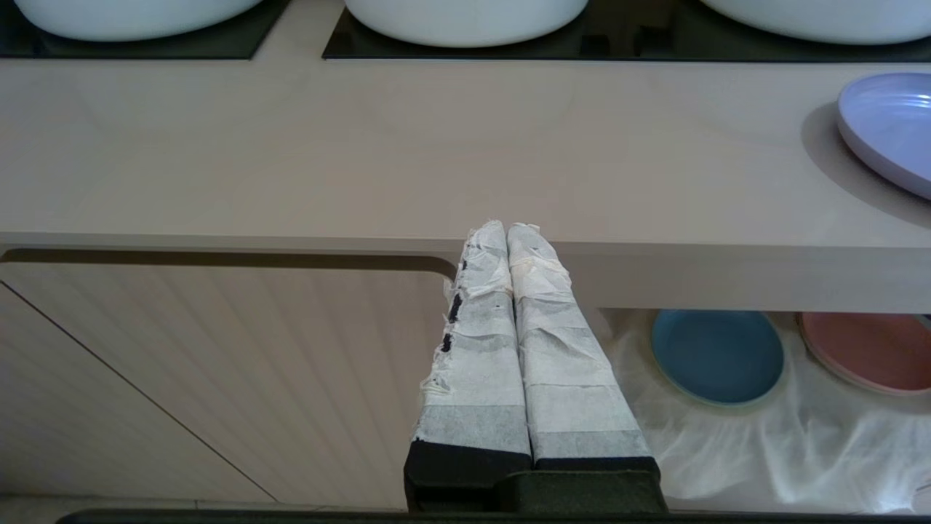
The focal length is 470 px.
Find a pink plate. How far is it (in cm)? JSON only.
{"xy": [870, 348], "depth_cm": 71.4}
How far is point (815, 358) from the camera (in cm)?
70.5
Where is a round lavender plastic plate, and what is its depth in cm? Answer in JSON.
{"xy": [884, 102], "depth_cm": 44.2}
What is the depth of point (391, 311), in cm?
40.4
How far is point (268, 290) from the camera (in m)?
0.385
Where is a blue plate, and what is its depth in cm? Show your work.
Pixel: (718, 355)
Endpoints: (655, 356), (784, 359)
Size in pixels = √((784 - 655)² + (359 - 356)²) = 129 px
True size ≈ 18.2 cm
Distance from the camera = focal length · true size / size in pixels = 470 · 18.2 / 129 = 66.3 cm
